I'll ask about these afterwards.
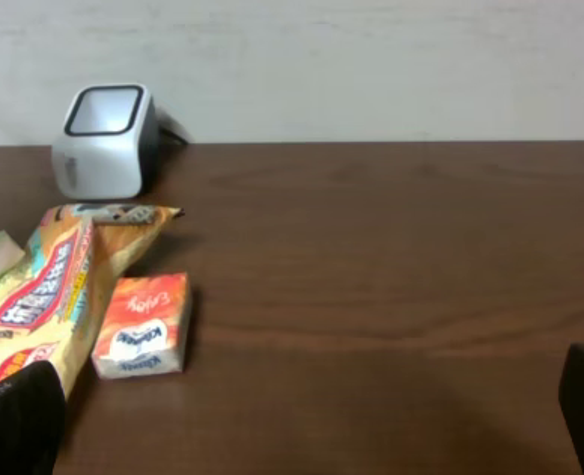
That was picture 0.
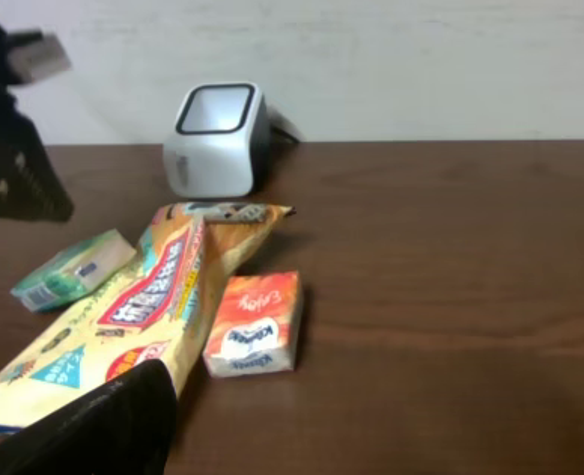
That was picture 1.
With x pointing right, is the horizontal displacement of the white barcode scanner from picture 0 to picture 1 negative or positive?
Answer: positive
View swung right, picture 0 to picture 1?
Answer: no
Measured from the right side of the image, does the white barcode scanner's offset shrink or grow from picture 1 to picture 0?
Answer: grow
